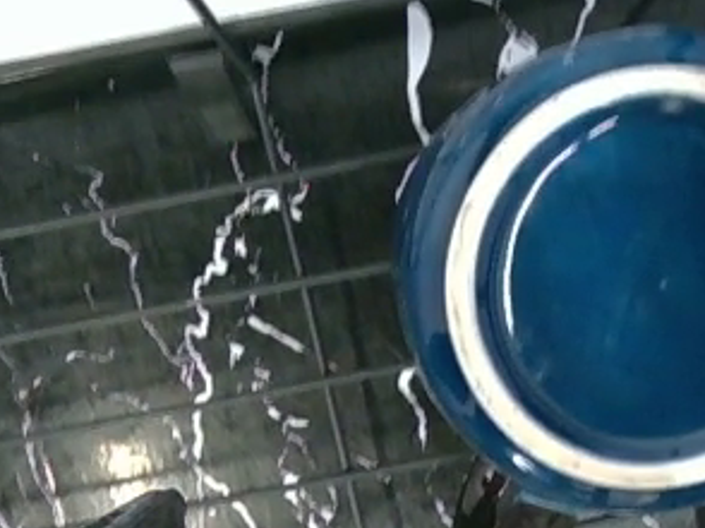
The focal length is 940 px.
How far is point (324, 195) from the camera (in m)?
0.256
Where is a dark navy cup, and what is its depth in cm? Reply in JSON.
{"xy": [639, 274], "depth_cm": 15.8}
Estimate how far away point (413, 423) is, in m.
0.269
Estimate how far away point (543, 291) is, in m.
0.156
